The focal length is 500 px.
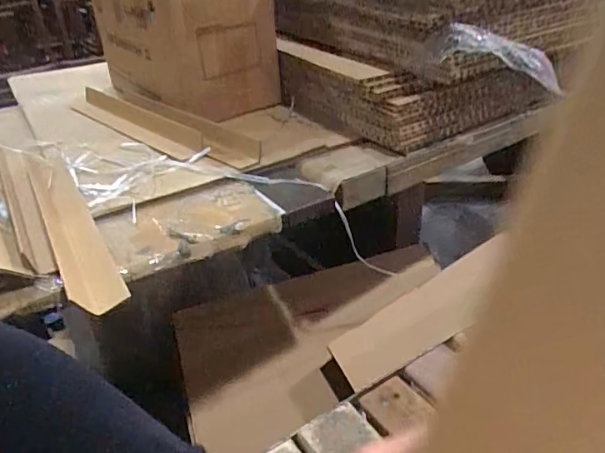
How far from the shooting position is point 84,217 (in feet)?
2.64

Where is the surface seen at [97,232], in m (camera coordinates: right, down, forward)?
(-0.319, 0.010, 0.778)

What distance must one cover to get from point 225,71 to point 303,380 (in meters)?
0.73

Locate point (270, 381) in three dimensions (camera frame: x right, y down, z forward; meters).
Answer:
(-0.077, 0.372, 1.195)

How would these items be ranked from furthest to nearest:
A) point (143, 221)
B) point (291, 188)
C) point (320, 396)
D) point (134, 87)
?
point (134, 87) → point (320, 396) → point (291, 188) → point (143, 221)

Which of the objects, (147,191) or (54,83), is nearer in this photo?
(147,191)

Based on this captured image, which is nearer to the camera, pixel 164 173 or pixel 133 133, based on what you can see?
pixel 164 173

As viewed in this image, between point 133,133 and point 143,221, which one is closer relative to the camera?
point 143,221

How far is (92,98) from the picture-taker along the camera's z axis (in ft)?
4.14

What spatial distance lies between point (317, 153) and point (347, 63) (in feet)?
0.74

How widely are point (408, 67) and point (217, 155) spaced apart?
409 millimetres

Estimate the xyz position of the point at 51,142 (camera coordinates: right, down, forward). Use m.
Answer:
(-0.539, -0.180, 1.070)

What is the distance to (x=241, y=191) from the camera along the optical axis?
0.89 meters

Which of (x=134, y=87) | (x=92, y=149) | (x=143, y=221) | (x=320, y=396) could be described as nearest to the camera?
(x=143, y=221)

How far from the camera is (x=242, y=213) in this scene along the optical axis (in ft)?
2.75

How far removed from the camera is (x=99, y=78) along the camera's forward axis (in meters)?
1.32

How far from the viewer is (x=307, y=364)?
1186mm

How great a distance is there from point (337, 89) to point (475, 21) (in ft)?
0.92

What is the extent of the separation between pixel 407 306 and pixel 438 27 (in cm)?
59.3

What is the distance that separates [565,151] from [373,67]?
936 mm

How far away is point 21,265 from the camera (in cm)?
67.8

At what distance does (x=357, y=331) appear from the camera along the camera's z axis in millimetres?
1156

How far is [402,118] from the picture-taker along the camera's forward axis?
94.9 centimetres
